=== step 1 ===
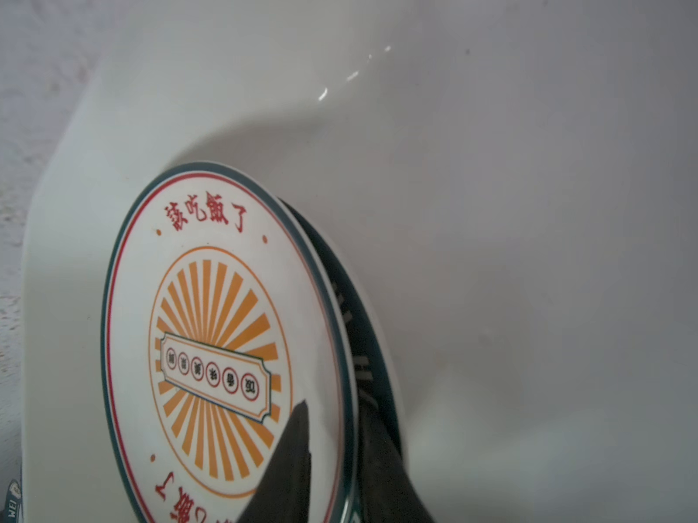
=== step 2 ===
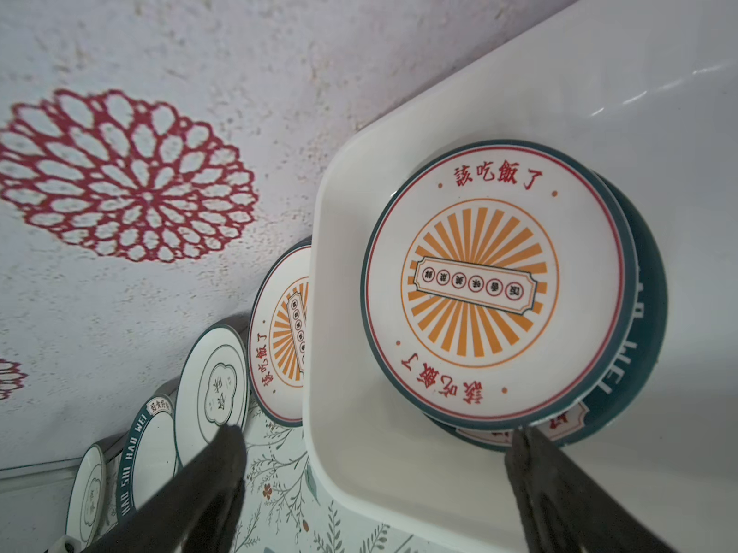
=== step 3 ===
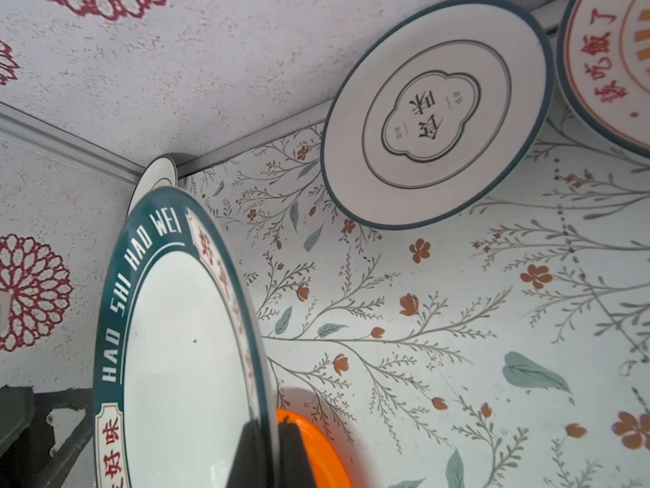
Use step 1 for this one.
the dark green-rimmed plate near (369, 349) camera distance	9.3 centimeters
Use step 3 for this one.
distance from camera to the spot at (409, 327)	27.2 centimeters
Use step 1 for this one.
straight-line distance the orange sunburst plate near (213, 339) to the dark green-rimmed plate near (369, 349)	8.3 centimeters
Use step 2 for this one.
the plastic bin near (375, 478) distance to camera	19.9 centimeters
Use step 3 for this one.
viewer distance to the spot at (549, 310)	22.7 centimeters
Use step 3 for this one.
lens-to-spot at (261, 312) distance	36.8 centimeters
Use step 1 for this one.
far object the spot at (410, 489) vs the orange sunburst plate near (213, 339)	The orange sunburst plate near (213, 339)
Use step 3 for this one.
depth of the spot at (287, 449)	7.9 centimeters
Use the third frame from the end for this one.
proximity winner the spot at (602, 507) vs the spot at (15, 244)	The spot at (602, 507)
